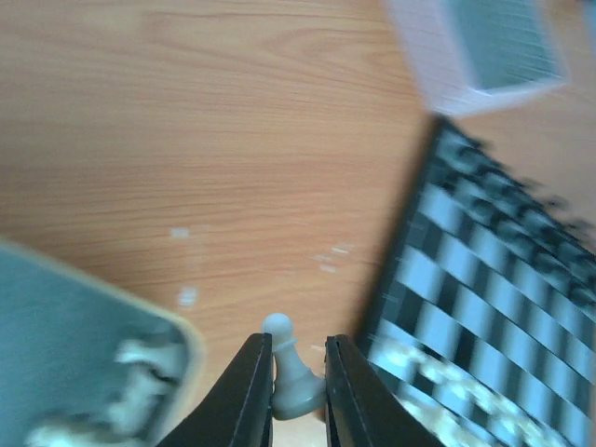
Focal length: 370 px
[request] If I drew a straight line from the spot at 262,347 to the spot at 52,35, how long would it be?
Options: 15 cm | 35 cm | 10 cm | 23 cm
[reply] 23 cm
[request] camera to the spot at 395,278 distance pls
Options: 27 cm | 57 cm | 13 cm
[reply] 27 cm
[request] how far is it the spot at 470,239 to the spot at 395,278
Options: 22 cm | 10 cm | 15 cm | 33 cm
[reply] 10 cm
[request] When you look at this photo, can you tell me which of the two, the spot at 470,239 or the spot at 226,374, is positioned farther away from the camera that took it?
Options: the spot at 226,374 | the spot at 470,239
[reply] the spot at 470,239
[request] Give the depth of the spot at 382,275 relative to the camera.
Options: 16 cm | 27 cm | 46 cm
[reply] 27 cm
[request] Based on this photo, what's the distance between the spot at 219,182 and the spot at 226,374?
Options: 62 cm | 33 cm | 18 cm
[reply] 18 cm
